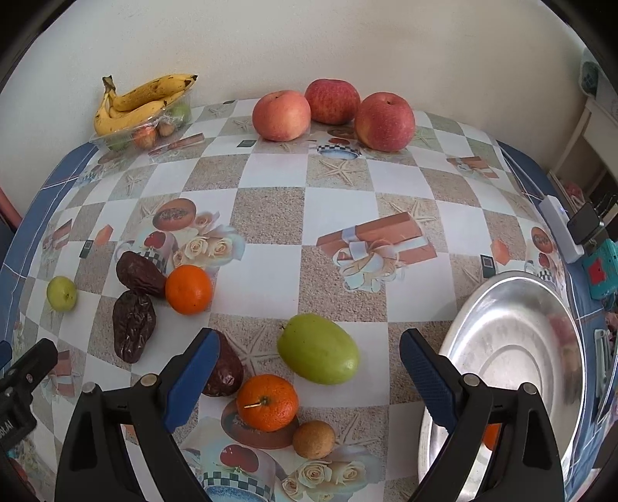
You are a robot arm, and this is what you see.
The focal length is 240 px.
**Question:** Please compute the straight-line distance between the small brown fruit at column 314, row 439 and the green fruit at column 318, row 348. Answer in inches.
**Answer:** 2.1 inches

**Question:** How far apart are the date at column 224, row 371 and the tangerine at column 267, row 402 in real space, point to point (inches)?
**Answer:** 1.2 inches

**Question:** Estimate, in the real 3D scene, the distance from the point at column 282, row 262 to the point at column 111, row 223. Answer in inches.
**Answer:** 8.3 inches

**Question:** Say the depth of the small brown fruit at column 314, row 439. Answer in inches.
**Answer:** 4.1 inches

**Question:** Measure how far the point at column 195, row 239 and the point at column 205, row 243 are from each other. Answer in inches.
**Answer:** 0.5 inches

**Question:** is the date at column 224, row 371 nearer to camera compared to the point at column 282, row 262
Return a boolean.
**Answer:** True

